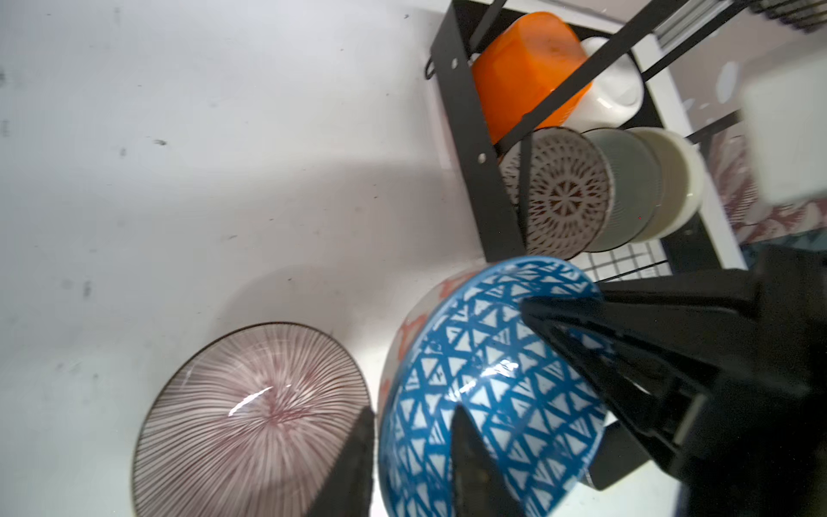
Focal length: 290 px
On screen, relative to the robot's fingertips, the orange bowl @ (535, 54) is higher.
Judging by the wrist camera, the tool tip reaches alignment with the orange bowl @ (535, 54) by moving up.
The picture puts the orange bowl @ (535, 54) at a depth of 247 mm.
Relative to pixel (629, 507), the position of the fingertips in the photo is higher.
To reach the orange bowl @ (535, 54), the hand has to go right.
